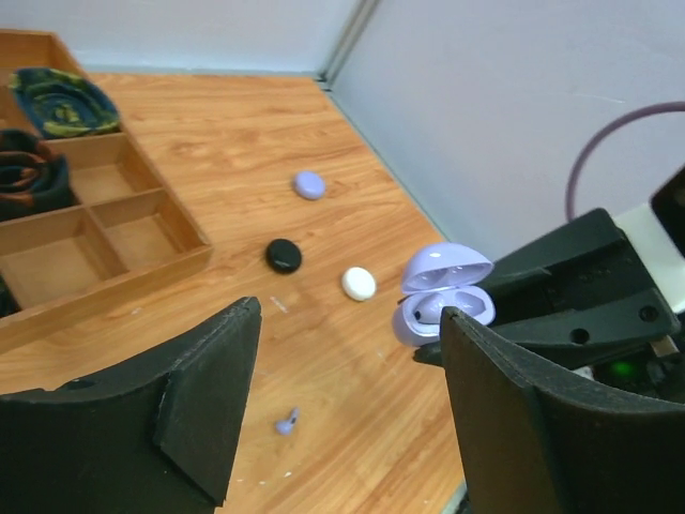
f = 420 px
Edge to edge, how wide is the black puck at pixel (284, 256)? about 5 centimeters
How wide is the white puck at pixel (358, 281), for grasping purposes? about 5 centimeters
What's the camera depth reading for the black puck at pixel (284, 256)? about 53 centimeters
How much distance separates the camera from the round lilac charging case at pixel (445, 268)? about 18 centimeters
Need depth of the white puck at pixel (358, 281) from the camera. about 57 centimeters
how far the lilac earbud at pixel (284, 427) from the round lilac charging case at pixel (445, 268) about 30 centimeters
